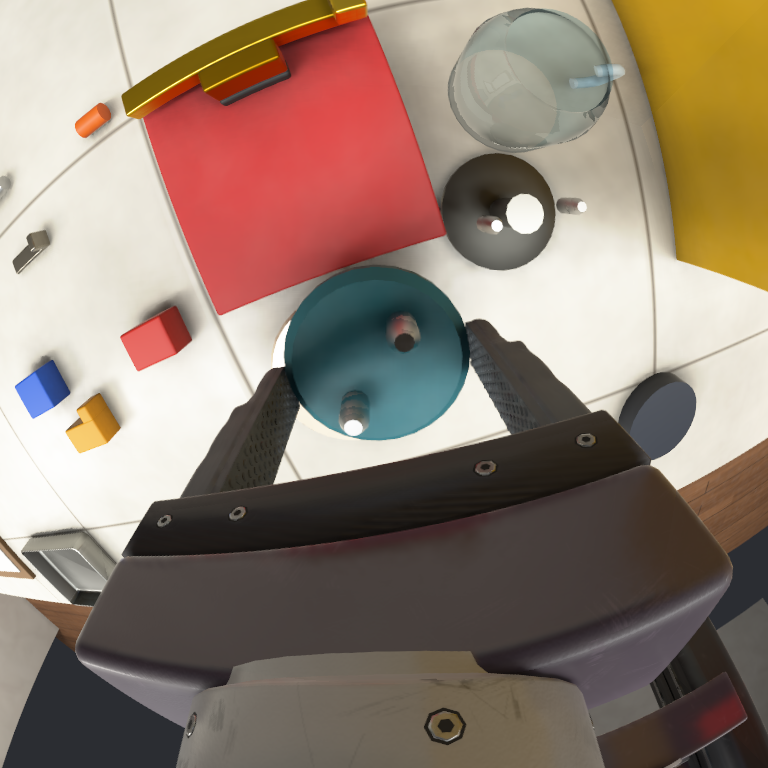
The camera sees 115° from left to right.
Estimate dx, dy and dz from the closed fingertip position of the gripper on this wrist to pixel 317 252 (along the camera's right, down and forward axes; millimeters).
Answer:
(-33, -62, 10)

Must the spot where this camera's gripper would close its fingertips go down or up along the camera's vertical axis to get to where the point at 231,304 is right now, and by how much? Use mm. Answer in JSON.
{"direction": "up", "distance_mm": 37}

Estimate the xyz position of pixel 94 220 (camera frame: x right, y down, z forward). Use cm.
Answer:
(-23.3, -13.1, 22.4)

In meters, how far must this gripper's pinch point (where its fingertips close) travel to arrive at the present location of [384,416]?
0.025

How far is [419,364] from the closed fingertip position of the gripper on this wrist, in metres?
0.021

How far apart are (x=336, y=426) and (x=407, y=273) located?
0.270 feet

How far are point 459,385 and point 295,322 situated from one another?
83 millimetres

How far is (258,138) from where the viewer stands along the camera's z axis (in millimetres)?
166

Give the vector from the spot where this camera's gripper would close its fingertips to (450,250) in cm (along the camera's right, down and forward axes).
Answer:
(4.9, -8.4, 6.7)

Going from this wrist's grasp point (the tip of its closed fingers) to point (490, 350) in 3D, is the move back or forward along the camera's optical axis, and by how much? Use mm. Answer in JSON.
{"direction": "back", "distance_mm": 45}

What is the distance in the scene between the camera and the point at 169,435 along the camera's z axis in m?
0.313

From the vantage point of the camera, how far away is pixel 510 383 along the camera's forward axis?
115mm

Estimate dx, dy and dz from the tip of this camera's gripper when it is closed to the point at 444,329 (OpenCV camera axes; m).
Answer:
(0.030, -0.016, -0.016)

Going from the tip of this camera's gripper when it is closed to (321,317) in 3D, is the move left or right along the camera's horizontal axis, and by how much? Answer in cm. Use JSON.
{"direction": "left", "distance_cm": 2.5}

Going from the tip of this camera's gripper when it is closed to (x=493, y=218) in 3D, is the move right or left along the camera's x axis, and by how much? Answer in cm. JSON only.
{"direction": "right", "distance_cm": 5.9}

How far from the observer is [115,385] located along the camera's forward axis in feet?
0.949

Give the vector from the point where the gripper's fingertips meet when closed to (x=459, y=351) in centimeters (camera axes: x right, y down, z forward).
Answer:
(3.7, -0.6, -1.2)

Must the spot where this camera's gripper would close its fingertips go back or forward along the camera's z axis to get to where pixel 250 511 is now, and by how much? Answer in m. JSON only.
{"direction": "back", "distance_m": 0.114}

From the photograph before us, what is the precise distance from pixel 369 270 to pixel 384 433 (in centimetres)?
8.1

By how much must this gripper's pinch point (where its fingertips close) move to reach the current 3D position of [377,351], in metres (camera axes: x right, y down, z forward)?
(0.000, -0.006, -0.013)
